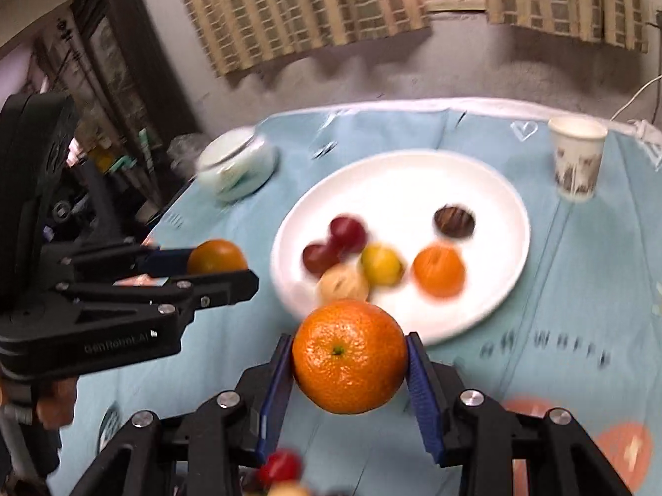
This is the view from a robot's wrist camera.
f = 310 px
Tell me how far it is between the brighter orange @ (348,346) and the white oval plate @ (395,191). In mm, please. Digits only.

285

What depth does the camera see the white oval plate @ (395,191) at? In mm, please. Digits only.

353

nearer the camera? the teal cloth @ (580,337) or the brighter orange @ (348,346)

brighter orange

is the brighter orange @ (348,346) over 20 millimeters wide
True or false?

True.

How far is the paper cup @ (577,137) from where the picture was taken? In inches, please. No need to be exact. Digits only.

9

